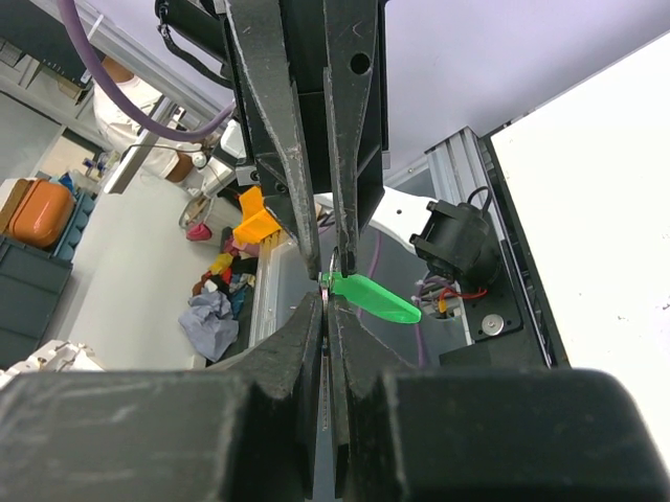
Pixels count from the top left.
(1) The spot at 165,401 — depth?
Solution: around 1.3 inches
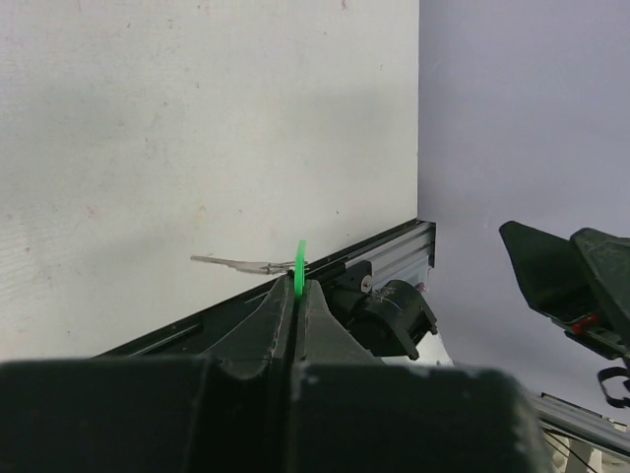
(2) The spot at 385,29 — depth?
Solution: around 21.4 inches
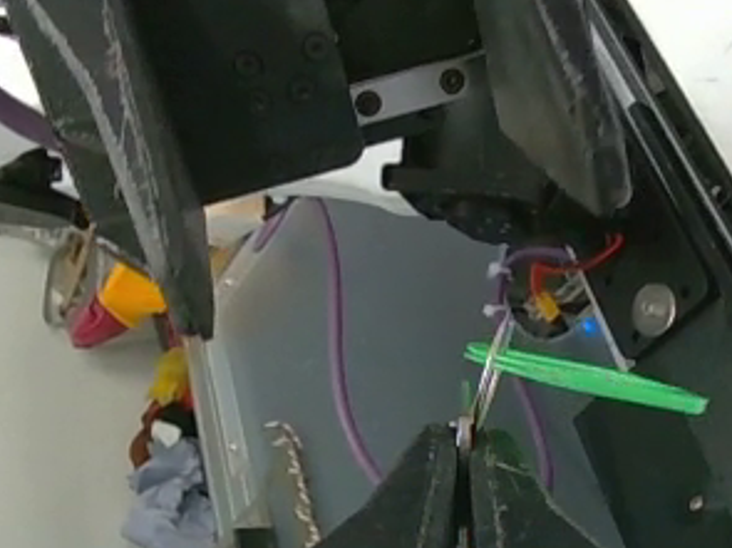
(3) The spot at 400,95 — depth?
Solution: around 8.8 inches
